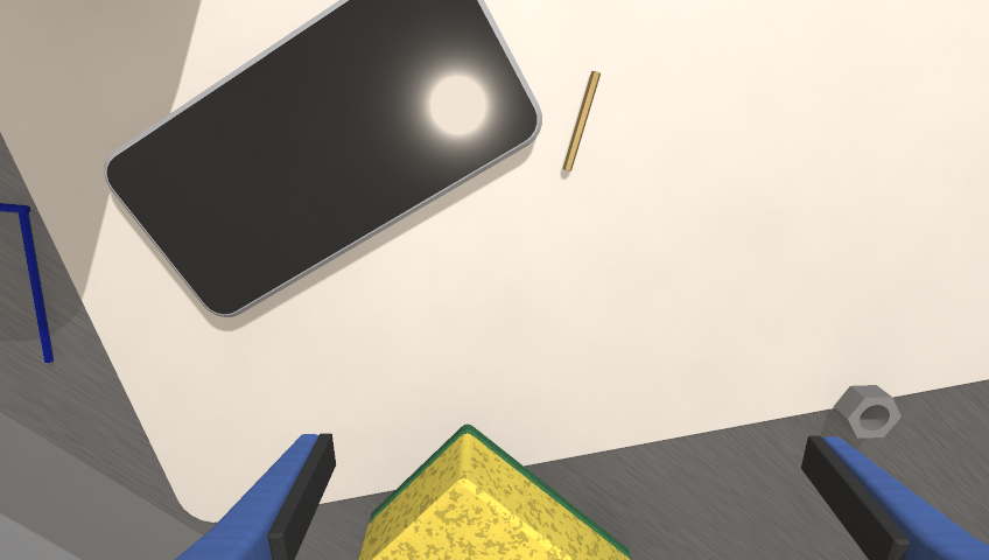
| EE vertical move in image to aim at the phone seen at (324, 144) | Up |
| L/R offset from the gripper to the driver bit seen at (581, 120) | Right by 1.4 cm |
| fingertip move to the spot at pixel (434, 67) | Left by 3.7 cm; up by 7.1 cm; forward by 11.0 cm |
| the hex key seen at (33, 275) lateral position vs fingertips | Left by 19.7 cm |
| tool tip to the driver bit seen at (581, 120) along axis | 11.7 cm |
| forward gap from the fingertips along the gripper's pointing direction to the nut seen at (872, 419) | 11.5 cm |
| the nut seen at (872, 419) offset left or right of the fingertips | Right by 14.5 cm |
